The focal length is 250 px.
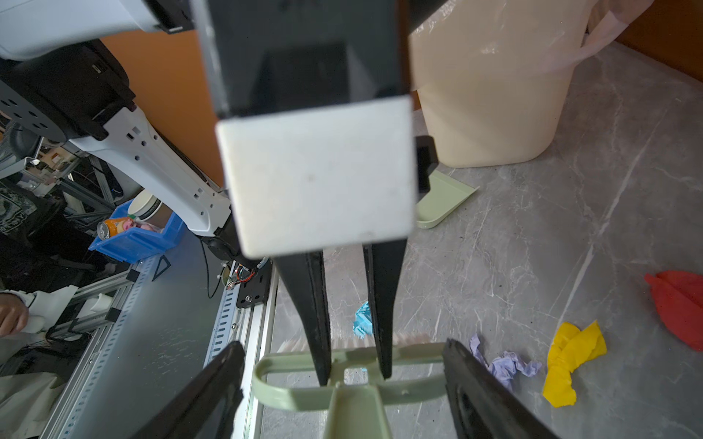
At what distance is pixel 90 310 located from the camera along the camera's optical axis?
2.310 feet

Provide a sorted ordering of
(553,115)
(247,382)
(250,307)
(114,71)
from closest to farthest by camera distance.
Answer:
(114,71)
(553,115)
(247,382)
(250,307)

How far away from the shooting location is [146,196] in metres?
0.709

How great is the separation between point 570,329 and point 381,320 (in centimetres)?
28.6

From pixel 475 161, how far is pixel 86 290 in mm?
1137

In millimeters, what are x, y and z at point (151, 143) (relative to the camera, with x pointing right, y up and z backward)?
(-245, 81, -317)

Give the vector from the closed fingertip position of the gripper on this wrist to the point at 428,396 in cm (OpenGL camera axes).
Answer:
(3.6, -2.0, -0.6)

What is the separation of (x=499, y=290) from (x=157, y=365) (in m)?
0.633

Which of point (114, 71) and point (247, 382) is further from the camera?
point (247, 382)

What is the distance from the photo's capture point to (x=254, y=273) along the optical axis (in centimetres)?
51.2

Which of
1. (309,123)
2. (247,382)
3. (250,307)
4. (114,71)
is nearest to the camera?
(309,123)

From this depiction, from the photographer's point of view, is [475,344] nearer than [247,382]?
Yes

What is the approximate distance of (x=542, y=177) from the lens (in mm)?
375

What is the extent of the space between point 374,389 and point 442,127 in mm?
378

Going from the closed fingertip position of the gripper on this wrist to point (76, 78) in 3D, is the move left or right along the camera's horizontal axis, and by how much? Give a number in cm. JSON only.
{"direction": "left", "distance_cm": 26.5}

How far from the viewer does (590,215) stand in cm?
32.0

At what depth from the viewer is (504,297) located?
1.019ft

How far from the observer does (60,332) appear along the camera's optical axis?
0.700 m

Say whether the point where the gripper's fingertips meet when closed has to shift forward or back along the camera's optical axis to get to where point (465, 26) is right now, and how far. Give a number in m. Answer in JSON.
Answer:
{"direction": "forward", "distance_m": 0.143}

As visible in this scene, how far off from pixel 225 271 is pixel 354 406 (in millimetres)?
551

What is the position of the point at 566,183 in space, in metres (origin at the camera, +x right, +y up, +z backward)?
(0.322, 0.038, -0.355)

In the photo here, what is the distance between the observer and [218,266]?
1.935 feet

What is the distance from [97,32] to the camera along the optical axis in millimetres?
181

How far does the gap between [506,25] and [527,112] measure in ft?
0.472

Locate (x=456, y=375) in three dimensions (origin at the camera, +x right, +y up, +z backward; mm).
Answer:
(39, -52, -84)

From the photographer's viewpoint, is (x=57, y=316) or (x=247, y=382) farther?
(x=57, y=316)

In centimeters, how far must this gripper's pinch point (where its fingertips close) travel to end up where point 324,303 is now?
2.6
